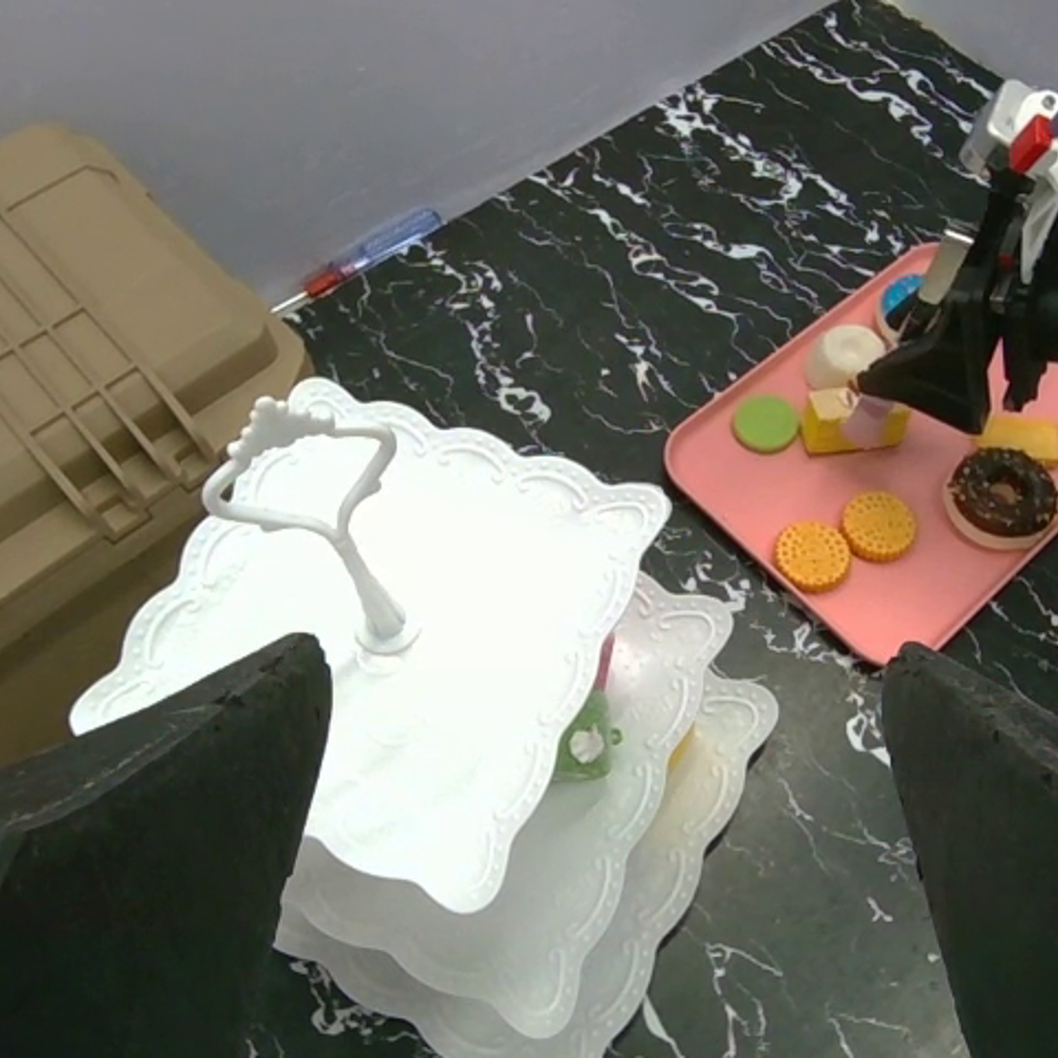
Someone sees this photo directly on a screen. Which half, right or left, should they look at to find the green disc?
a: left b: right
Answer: b: right
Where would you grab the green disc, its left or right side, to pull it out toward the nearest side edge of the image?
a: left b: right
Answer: b: right
